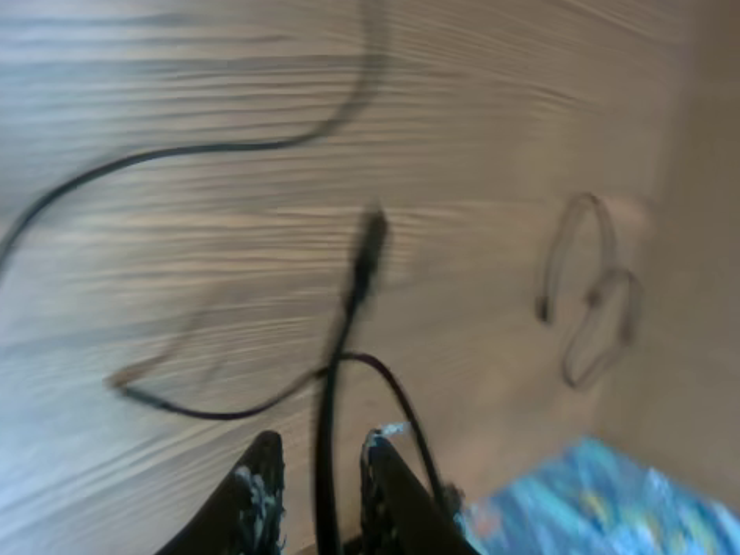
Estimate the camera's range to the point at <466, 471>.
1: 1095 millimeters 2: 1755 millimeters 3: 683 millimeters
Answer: 3
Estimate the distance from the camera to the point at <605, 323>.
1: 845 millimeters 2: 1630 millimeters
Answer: 1
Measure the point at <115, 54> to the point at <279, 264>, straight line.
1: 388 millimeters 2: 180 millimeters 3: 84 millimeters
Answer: 2
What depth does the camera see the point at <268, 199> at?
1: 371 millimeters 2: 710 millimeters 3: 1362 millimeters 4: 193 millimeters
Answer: 1
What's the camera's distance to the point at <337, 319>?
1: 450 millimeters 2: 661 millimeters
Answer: 1
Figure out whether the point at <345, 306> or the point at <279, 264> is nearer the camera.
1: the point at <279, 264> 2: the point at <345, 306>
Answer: 1
